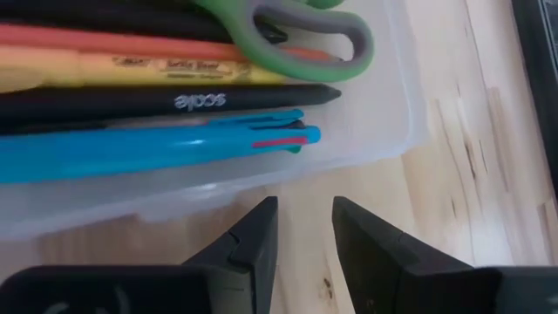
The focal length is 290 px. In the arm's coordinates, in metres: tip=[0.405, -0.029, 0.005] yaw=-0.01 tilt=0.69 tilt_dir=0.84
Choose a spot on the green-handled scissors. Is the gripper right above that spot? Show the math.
Green-handled scissors: pixel (305, 14)
Spot straight below the gripper: (278, 206)
Gap right in the image ≈ -0.002 m
Gap up in the image ≈ 0.078 m
Image right, in the arm's axes = (cos(yaw), sin(yaw)) = (cos(-0.01), sin(-0.01)) = (1.000, -0.010)
Image up, in the arm's axes = (-sin(yaw), cos(yaw)) = (0.010, 1.000)
Move = gap right × image right + gap up × image up = -0.002 × (1.000, -0.010) + 0.078 × (0.010, 1.000) = (-0.001, 0.078) m
New position = tip + move = (0.405, -0.029) + (-0.001, 0.078) = (0.404, 0.049) m
Distance to move = √((-0.001)² + 0.078²) = 0.078 m
Lined up (within 0.02 m)? 0.078 ≥ 0.02, so no
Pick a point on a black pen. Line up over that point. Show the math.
Black pen: pixel (105, 16)
Spot straight below the gripper: (278, 206)
Gap right in the image ≈ -0.072 m
Gap up in the image ≈ 0.057 m
Image right, in the arm's axes = (cos(yaw), sin(yaw)) = (cos(-0.01), sin(-0.01)) = (1.000, -0.010)
Image up, in the arm's axes = (-sin(yaw), cos(yaw)) = (0.010, 1.000)
Move = gap right × image right + gap up × image up = -0.072 × (1.000, -0.010) + 0.057 × (0.010, 1.000) = (-0.071, 0.058) m
New position = tip + move = (0.405, -0.029) + (-0.071, 0.058) = (0.334, 0.029) m
Distance to move = √((-0.071)² + 0.058²) = 0.092 m
Lined up before the move (within 0.02 m)? 0.092 ≥ 0.02, so no
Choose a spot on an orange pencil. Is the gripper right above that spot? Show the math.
Orange pencil: pixel (18, 35)
Spot straight below the gripper: (278, 206)
Gap right in the image ≈ -0.090 m
Gap up in the image ≈ 0.045 m
Image right, in the arm's axes = (cos(yaw), sin(yaw)) = (cos(-0.01), sin(-0.01)) = (1.000, -0.010)
Image up, in the arm's axes = (-sin(yaw), cos(yaw)) = (0.010, 1.000)
Move = gap right × image right + gap up × image up = -0.090 × (1.000, -0.010) + 0.045 × (0.010, 1.000) = (-0.090, 0.046) m
New position = tip + move = (0.405, -0.029) + (-0.090, 0.046) = (0.315, 0.017) m
Distance to move = √((-0.090)² + 0.046²) = 0.101 m
Lined up (within 0.02 m)? 0.101 ≥ 0.02, so no
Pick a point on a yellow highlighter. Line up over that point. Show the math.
Yellow highlighter: pixel (33, 66)
Spot straight below the gripper: (278, 206)
Gap right in the image ≈ -0.086 m
Gap up in the image ≈ 0.037 m
Image right, in the arm's axes = (cos(yaw), sin(yaw)) = (cos(-0.01), sin(-0.01)) = (1.000, -0.010)
Image up, in the arm's axes = (-sin(yaw), cos(yaw)) = (0.010, 1.000)
Move = gap right × image right + gap up × image up = -0.086 × (1.000, -0.010) + 0.037 × (0.010, 1.000) = (-0.086, 0.038) m
New position = tip + move = (0.405, -0.029) + (-0.086, 0.038) = (0.319, 0.009) m
Distance to move = √((-0.086)² + 0.038²) = 0.094 m
Lined up before the move (within 0.02 m)? 0.094 ≥ 0.02, so no
